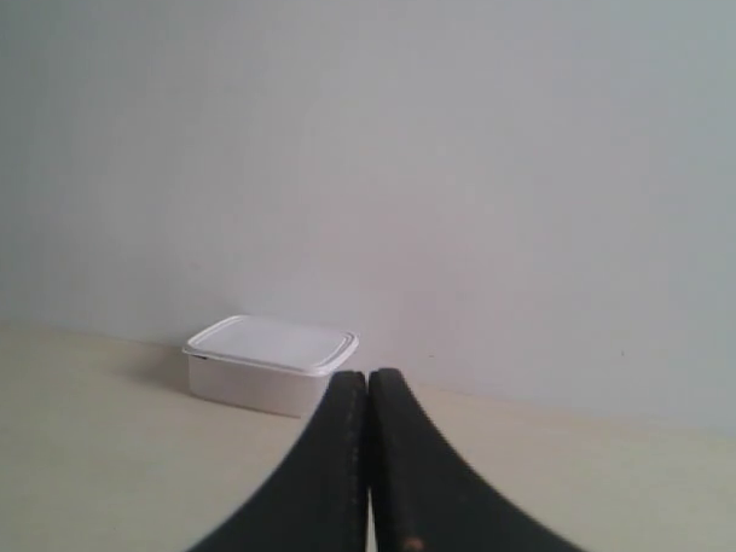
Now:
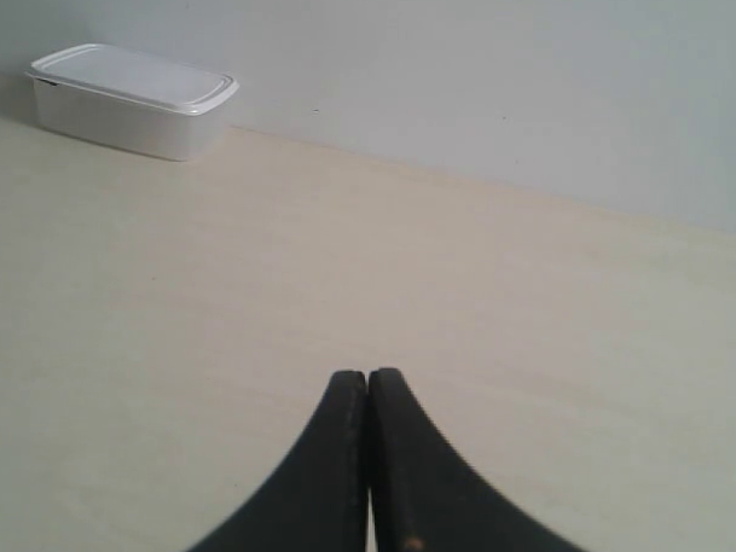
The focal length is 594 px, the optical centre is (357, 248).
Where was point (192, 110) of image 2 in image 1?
[319, 372]
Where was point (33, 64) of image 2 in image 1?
[188, 342]
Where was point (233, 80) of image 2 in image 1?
[354, 336]
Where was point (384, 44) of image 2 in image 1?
[489, 295]
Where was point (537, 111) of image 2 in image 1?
[654, 347]
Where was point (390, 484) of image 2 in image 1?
on the gripper
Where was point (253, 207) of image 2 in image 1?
hidden
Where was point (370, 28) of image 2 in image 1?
[474, 283]
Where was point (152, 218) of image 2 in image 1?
hidden
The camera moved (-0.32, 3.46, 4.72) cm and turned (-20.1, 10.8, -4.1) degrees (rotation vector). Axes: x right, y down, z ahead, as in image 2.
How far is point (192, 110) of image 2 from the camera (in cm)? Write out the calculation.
Match in image 1: (319, 372)
Lens distortion: small
Corrected for the turn = (319, 372) rotated by (20.1, -10.8, 4.1) degrees = (202, 154)
Disparity in y = 154 - 110 = 44 px
Pixels from centre = 154 - 248 = -94 px
Depth = (focal length · move down - pixels from centre · move ahead) / disparity = (594 · 3.46 - (-94) · 4.72) / 44 = (2055.24 - (-443.68)) / 44 = 2498.92 / 44 = 56.8 cm
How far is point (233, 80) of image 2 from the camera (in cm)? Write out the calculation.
Match in image 1: (354, 336)
Lens distortion: small
Corrected for the turn = (354, 336) rotated by (20.1, -10.8, 4.1) degrees = (240, 120)
Disparity in y = 120 - 80 = 40 px
Pixels from centre = 120 - 248 = -128 px
Depth = (focal length · move down - pixels from centre · move ahead) / disparity = (594 · 3.46 - (-128) · 4.72) / 40 = (2055.24 - (-604.16)) / 40 = 2659.4 / 40 = 66.5 cm
